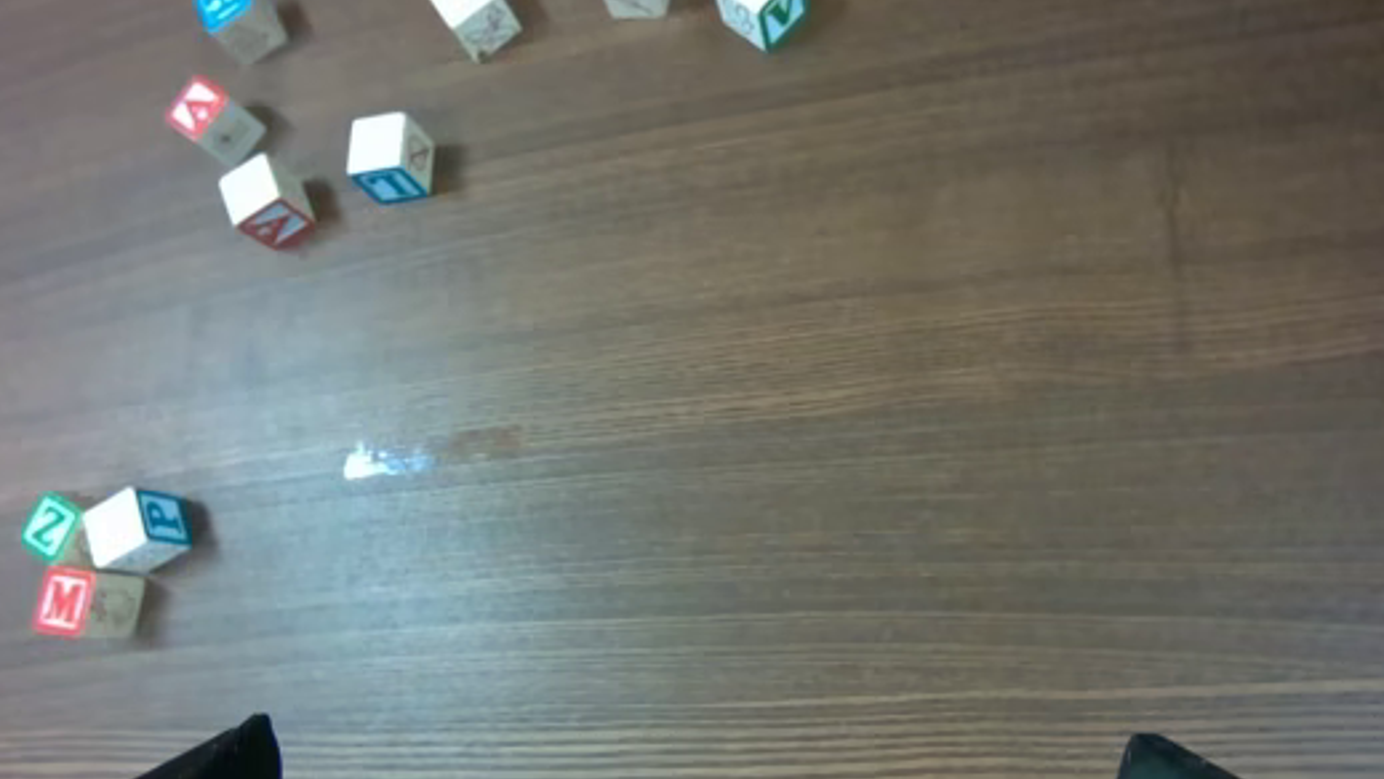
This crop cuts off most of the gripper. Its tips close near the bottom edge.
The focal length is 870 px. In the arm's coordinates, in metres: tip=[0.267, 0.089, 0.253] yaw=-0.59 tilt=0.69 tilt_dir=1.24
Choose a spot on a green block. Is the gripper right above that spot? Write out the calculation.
Green block: pixel (54, 521)
Going straight down, the gripper lands at: (835, 692)
Error right in the image ≈ -0.371 m
Error up in the image ≈ 0.076 m
Image right, in the arm's axes = (cos(yaw), sin(yaw)) = (cos(-0.59), sin(-0.59)) = (0.831, -0.556)
Image up, in the arm's axes = (-sin(yaw), cos(yaw)) = (0.556, 0.831)
Move = error right · image right + error up · image up = -0.371 · (0.831, -0.556) + 0.076 · (0.556, 0.831) = (-0.266, 0.269) m
New position = tip + move = (0.267, 0.089) + (-0.266, 0.269) = (0.001, 0.358) m
Length of the move = √((-0.266)² + 0.269²) = 0.378 m
Lined up (within 0.02 m)? 0.378 ≥ 0.02, so no
